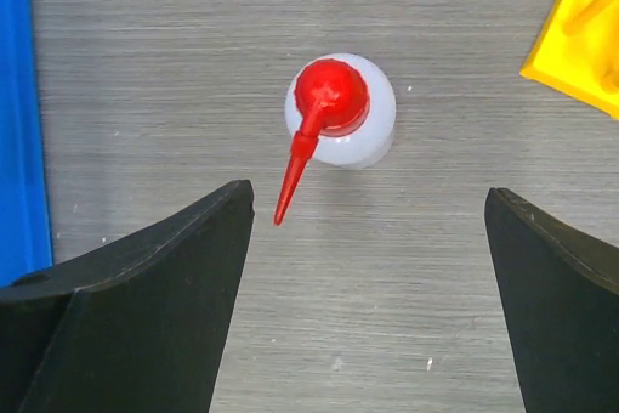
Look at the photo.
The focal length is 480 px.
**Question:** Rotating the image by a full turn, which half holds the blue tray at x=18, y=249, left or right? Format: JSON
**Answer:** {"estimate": "left"}

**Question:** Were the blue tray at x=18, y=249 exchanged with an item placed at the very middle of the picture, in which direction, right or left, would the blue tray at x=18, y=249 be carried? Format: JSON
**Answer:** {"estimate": "right"}

